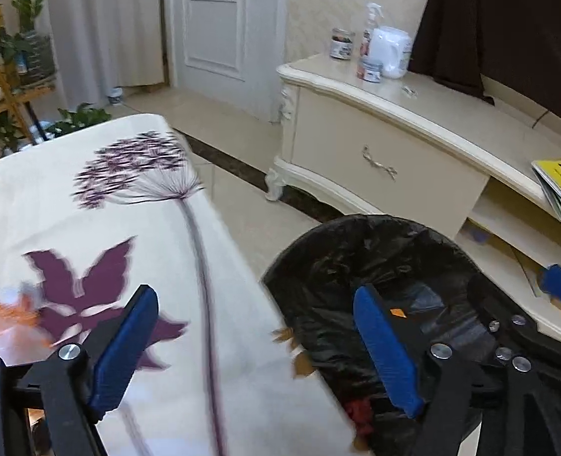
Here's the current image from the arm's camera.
Q1. Distance from camera: which is greater, point (416,172) or point (283,453)? Reply in plain English.
A1. Point (416,172).

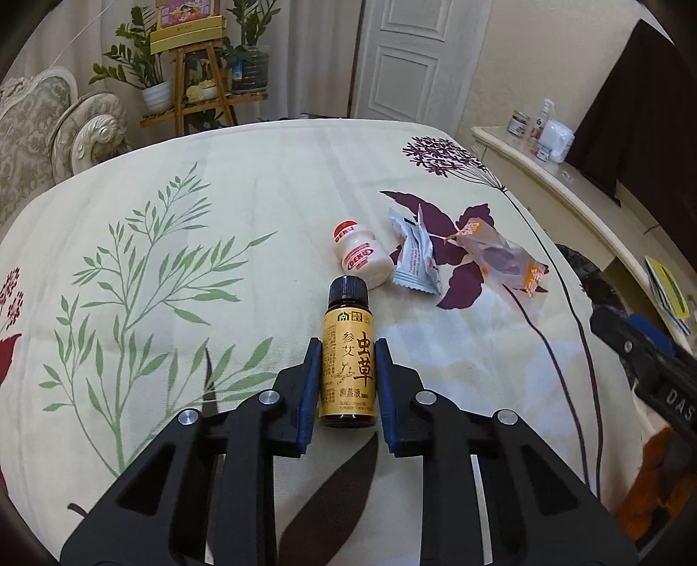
Q2. Distance from camera: which is greater, point (505,358) or point (391,465)? Reply in plain English.
A2. Point (505,358).

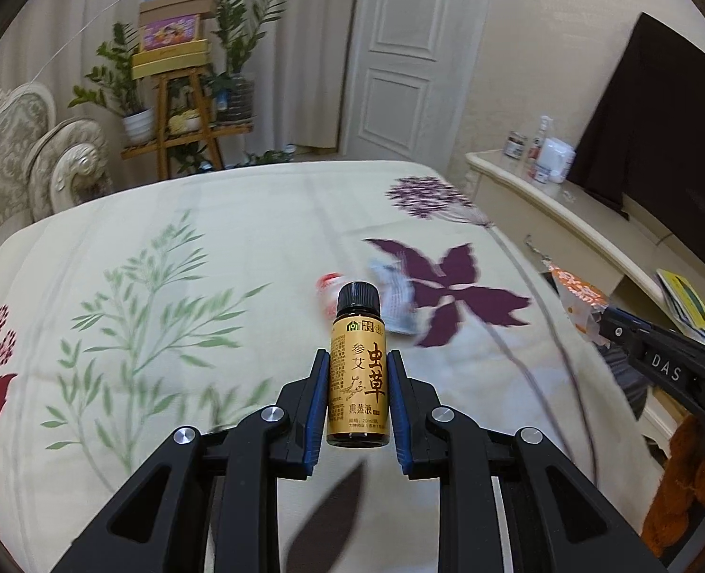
Q3. Distance from camera: which is greater, point (428,135) or point (223,154)? Reply in plain English.
A3. Point (428,135).

